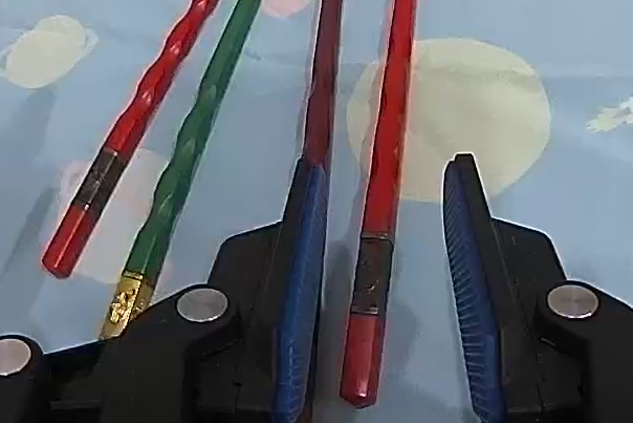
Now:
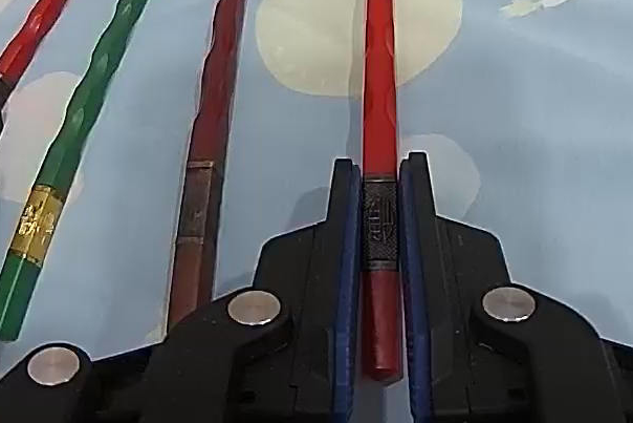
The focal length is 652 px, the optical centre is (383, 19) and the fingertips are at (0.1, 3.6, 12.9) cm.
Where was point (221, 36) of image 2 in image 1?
[315, 133]
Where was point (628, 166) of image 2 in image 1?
out of view
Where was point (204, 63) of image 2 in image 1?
[299, 161]
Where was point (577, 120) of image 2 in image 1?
out of view
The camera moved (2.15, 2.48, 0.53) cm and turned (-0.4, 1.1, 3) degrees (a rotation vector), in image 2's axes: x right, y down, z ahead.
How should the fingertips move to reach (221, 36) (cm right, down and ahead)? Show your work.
In image 1: (315, 133)
Lens distortion: small
Corrected for the turn = (315, 133) rotated by (0.4, -1.1, -3) degrees = (308, 132)
Parallax in y = 132 - 36 = 96 px
Pixels from centre = 132 - 19 = 113 px
Depth = (focal length * move down - pixels from centre * move ahead) / parallax = (652 * 2.48 - 113 * 0.53) / 96 = (1616.96 - 59.89) / 96 = 1557.07 / 96 = 16.2 cm
Right of the camera = (x - centre x) * depth / focal length = (221 - 383) * 16.2 / 652 = -4.0 cm
Down from the camera = (y - centre y) * depth / focal length = (36 - 19) * 16.2 / 652 = 0.4 cm
From the fingertips = (right, down, depth) - fingertips = (-4.0, 0.4, 16.2) - (0.1, 3.6, 12.9) = (-4.1, -3.2, 3.3) cm
Between the fingers? no
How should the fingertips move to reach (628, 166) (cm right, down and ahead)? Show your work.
In image 1: out of view, so can't triangulate
Depth ≈ 12.1 cm
Right of the camera ≈ 4.9 cm
Down from the camera ≈ 2.9 cm
From the fingertips = (right, down, depth) - fingertips = (4.9, 2.9, 12.1) - (0.1, 3.6, 12.9) = (4.8, -0.7, -0.8) cm
Between the fingers? maybe
